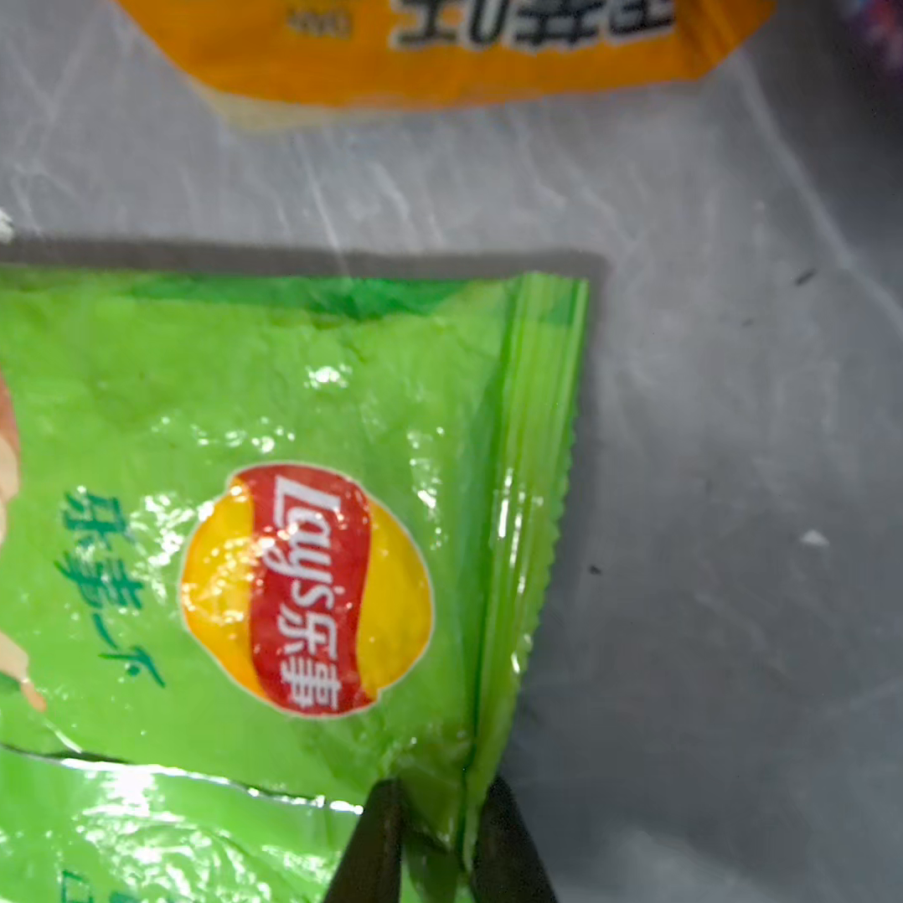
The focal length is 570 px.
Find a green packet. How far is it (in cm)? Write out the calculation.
Pixel: (208, 500)
Endpoints: (114, 759), (120, 272)
Size in the image = √((120 - 114)² + (759 - 272)²) = 487 px
Real size ≈ 7.8 cm
Depth = focal length · real size / size in the image = 570 · 7.8 / 487 = 9.1 cm
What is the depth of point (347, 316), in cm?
8.0
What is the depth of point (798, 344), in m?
0.073
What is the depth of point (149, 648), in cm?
9.3
